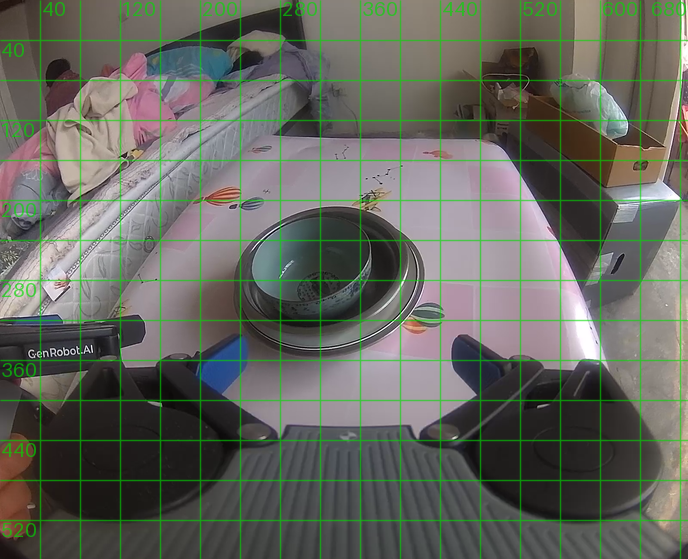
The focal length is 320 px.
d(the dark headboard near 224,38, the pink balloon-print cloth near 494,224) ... 2056 mm.
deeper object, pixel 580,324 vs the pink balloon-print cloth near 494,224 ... The pink balloon-print cloth near 494,224.
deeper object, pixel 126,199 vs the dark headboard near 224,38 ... The dark headboard near 224,38.
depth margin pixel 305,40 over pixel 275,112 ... 220 mm.
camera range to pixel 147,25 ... 1530 mm.
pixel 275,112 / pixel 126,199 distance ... 944 mm.
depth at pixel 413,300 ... 289 mm.
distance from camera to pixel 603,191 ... 584 mm.
